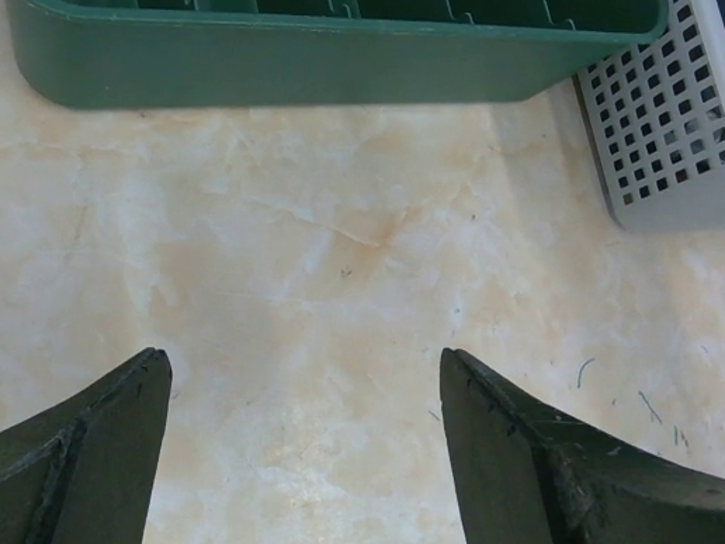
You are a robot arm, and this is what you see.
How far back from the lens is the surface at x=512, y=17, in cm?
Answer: 31.4
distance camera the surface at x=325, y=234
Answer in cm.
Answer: 29.5
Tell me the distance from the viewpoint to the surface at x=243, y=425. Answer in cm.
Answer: 25.7
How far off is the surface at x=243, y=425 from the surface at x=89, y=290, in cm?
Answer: 8.6
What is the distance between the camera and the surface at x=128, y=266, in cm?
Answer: 24.8
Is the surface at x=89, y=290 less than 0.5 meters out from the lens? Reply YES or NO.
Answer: YES.
